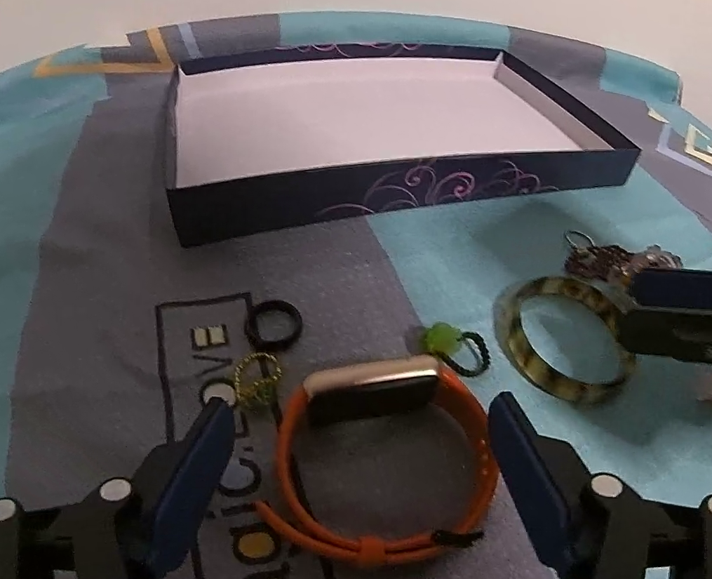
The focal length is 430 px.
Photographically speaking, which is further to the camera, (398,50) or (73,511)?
(398,50)

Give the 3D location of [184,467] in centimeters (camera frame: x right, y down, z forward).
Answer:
(-3.7, 3.8, 8.2)

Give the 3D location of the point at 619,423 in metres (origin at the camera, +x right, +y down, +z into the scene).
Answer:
(0.104, 0.053, 0.141)

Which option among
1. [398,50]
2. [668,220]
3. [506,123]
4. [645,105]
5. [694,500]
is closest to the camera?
[694,500]

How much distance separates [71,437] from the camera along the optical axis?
120 mm

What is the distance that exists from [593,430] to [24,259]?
27.1 cm

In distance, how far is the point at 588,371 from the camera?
15.8 centimetres

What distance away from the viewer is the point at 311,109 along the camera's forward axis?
0.932 feet

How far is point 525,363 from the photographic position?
156 millimetres

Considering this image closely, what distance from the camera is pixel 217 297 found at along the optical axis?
0.554 feet

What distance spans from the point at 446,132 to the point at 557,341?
17.2 cm

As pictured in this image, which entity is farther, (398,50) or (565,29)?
(565,29)

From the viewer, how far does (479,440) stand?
0.13 metres

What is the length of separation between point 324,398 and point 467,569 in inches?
2.72

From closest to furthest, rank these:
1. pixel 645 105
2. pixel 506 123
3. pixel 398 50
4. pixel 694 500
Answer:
pixel 694 500 < pixel 506 123 < pixel 398 50 < pixel 645 105

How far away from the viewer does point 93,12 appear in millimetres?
282

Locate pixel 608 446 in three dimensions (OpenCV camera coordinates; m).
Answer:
(0.095, 0.059, 0.134)

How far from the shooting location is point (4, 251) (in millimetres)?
175

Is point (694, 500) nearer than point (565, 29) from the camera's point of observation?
Yes

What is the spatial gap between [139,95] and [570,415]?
14.45 inches

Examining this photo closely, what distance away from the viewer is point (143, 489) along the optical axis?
0.07 meters

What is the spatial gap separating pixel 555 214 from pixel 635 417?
0.13 meters

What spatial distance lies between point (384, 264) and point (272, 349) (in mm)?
64
